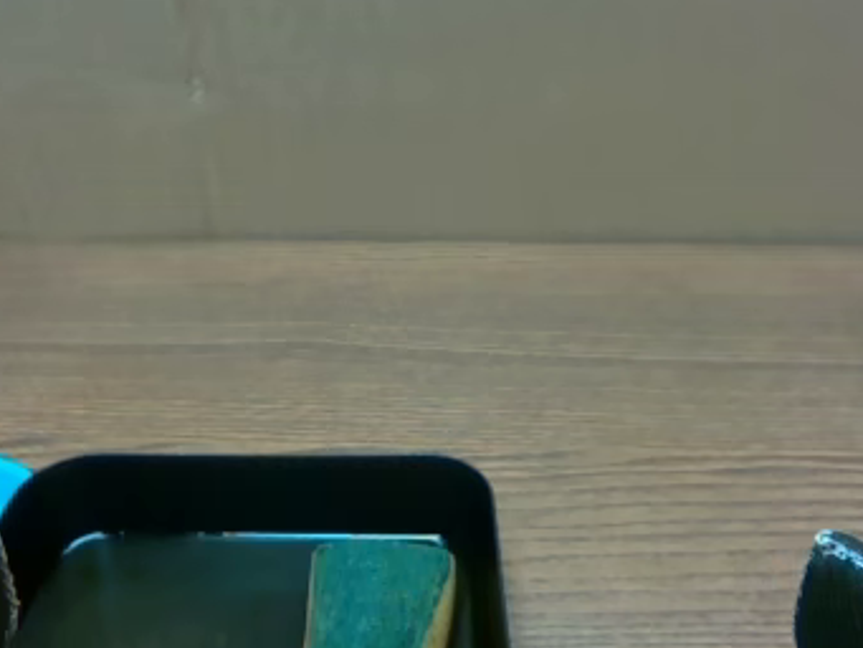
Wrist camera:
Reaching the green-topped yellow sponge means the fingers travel 0.007 metres to the left, 0.147 metres down and 0.145 metres forward.
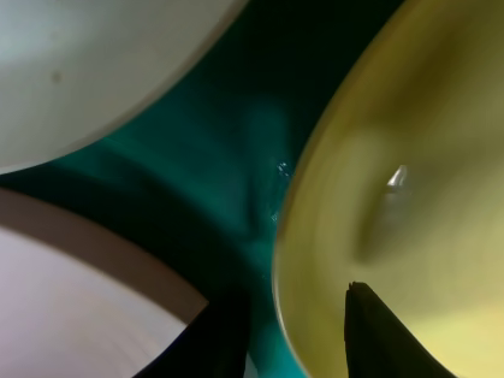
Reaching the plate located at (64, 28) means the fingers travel 0.041 metres to the left, 0.063 metres up and 0.003 metres forward.
